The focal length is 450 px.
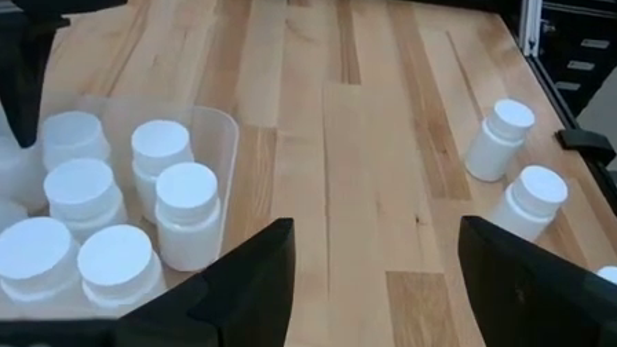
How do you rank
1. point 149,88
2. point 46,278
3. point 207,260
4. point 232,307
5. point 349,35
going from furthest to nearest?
point 349,35
point 149,88
point 207,260
point 46,278
point 232,307

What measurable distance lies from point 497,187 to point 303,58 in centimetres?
25.3

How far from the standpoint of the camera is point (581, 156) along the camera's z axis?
44.8 centimetres

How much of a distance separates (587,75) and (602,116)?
1.564 metres

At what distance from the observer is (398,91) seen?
0.485 metres

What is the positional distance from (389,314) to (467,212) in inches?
4.94

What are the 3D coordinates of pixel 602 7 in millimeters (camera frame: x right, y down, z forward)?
(465, -263, 660)

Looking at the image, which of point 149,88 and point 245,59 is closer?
point 149,88

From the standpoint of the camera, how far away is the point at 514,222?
328 mm

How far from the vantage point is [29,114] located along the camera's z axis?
0.887 ft

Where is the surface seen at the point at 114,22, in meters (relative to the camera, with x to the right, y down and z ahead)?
(-0.215, -0.169, 0.508)

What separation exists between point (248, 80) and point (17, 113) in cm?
23.7

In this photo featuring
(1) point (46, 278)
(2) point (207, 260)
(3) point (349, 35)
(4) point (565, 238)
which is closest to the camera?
(1) point (46, 278)

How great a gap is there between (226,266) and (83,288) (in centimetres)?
19.9

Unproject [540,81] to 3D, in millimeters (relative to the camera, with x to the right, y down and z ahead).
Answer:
(291, -115, 533)

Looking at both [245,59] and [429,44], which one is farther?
[429,44]

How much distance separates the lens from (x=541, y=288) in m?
0.067

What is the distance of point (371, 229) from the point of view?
1.171ft

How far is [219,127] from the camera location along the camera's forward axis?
0.316m

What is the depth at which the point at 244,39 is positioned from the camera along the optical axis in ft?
1.694

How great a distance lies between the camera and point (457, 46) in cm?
56.9

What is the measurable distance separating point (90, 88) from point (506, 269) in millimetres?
435

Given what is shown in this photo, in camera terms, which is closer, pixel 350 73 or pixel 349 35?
pixel 350 73
